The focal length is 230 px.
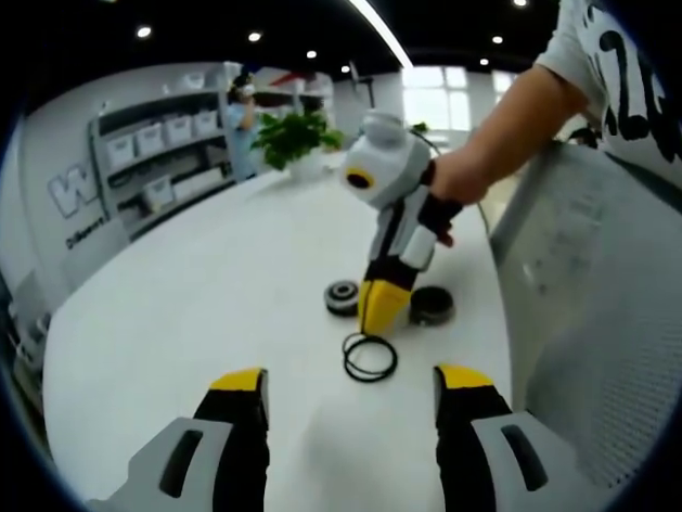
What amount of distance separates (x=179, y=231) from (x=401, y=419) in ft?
2.64

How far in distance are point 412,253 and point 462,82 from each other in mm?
5375

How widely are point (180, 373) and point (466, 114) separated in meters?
5.35

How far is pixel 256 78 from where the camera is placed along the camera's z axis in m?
2.74

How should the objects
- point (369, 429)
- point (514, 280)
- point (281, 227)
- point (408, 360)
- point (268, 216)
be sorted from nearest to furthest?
1. point (369, 429)
2. point (408, 360)
3. point (514, 280)
4. point (281, 227)
5. point (268, 216)

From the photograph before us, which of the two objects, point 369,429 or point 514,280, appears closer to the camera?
point 369,429

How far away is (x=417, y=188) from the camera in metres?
0.19

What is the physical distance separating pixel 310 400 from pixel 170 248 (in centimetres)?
58.1

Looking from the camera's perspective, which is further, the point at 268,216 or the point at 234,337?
the point at 268,216

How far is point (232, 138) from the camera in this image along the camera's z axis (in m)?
1.91

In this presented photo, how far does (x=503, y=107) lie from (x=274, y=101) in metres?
3.79

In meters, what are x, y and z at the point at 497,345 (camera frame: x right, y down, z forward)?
(0.138, 0.078, 0.159)

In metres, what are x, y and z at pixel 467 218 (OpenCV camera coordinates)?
(0.241, -0.073, 0.389)

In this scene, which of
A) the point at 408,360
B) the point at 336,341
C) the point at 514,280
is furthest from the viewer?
the point at 514,280

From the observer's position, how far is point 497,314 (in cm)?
19.0

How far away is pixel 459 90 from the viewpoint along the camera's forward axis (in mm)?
3416

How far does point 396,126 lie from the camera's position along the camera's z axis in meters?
0.17

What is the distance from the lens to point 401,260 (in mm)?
175

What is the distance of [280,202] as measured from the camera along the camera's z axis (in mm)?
657

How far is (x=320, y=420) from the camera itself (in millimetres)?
135

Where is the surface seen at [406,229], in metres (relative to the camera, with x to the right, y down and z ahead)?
(0.053, -0.022, 0.182)

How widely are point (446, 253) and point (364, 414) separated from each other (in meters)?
0.24
